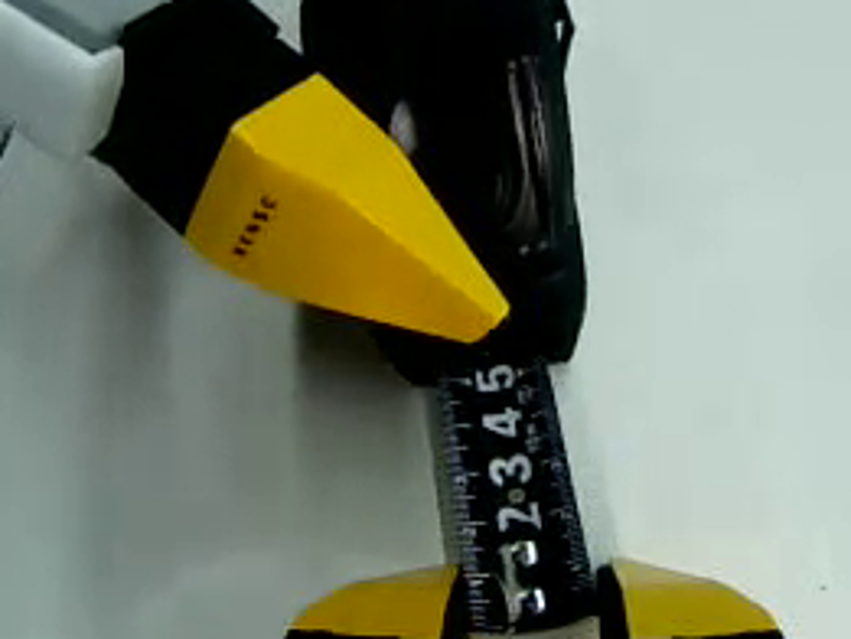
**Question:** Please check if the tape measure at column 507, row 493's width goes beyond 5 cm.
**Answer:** No

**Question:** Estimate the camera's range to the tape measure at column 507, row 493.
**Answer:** About 12.4 cm

